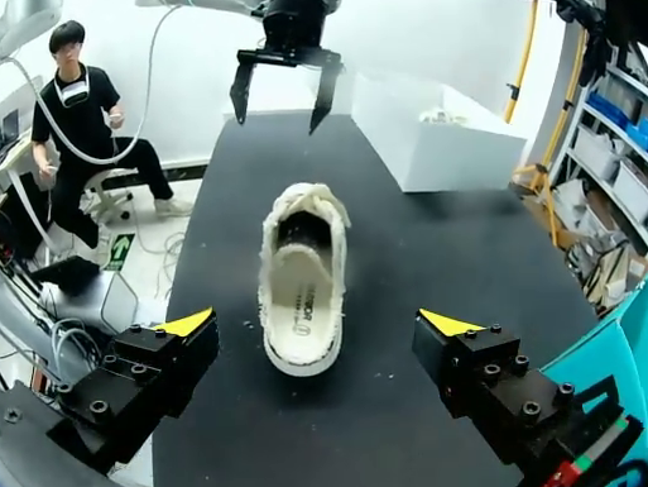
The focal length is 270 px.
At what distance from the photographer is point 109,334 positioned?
73.1 cm

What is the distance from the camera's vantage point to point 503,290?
1.075ft

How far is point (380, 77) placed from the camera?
0.62m

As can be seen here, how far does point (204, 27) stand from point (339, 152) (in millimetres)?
1279

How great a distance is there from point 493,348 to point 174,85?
178.3 centimetres

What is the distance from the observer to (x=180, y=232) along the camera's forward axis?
139.2 centimetres

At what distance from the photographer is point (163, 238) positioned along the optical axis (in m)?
1.34

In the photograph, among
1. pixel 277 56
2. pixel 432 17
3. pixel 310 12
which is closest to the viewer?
pixel 310 12

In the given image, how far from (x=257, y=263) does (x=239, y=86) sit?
0.23m

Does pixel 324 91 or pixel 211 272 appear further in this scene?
pixel 211 272

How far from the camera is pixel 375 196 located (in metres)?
0.45

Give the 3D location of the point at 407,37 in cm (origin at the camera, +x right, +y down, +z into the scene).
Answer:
(51.1, -121.5, 118.6)

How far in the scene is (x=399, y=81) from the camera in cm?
63.3

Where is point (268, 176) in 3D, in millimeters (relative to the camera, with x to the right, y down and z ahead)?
(-103, -124, 478)

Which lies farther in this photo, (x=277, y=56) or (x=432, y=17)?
(x=432, y=17)

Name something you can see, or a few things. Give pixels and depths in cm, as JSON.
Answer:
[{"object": "shoe", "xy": [302, 277], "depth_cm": 27.5}]

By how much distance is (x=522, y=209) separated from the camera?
472 mm

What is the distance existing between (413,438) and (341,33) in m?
1.69
